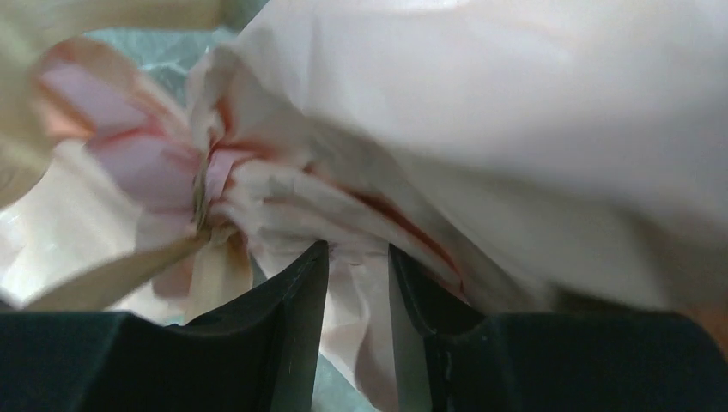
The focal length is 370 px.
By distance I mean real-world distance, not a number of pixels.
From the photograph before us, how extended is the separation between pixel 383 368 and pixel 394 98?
0.327 feet

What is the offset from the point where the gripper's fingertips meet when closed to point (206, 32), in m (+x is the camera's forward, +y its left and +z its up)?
(0.011, 0.066, 0.093)

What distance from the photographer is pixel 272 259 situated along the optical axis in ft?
0.502

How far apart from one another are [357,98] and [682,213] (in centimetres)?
8.9

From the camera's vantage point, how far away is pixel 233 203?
0.456 ft

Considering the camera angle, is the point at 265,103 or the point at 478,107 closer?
the point at 478,107

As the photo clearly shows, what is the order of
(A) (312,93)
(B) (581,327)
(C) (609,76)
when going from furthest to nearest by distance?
(A) (312,93), (C) (609,76), (B) (581,327)

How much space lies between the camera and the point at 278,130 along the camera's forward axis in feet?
0.434

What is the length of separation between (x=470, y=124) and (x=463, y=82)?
0.040 ft

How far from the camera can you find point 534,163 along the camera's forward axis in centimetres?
9.6

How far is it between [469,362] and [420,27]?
100 millimetres

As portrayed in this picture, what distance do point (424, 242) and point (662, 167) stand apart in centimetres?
6.5

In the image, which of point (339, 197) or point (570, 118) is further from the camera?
point (339, 197)

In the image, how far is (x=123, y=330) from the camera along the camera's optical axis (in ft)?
0.108

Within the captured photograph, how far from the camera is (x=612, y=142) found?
89 mm

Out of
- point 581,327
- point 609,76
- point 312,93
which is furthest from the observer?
point 312,93

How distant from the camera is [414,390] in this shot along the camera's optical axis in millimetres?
62

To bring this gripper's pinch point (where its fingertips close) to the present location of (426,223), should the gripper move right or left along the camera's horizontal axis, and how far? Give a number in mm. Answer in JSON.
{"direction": "right", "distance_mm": 23}

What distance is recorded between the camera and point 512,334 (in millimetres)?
32

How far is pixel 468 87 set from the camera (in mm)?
104

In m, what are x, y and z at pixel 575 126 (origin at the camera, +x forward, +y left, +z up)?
(0.092, -0.051, 0.019)

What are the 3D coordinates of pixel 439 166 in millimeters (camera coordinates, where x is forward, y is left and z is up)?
(109, -20, 11)

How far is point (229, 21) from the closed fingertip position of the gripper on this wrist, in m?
0.112

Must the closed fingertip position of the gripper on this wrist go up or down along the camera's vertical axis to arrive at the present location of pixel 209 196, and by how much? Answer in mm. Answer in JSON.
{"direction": "up", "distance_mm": 21}

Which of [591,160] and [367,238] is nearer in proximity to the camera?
[591,160]

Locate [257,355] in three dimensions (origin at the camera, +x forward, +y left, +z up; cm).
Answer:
(6.0, 1.8, -2.4)

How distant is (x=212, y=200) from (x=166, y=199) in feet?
0.050
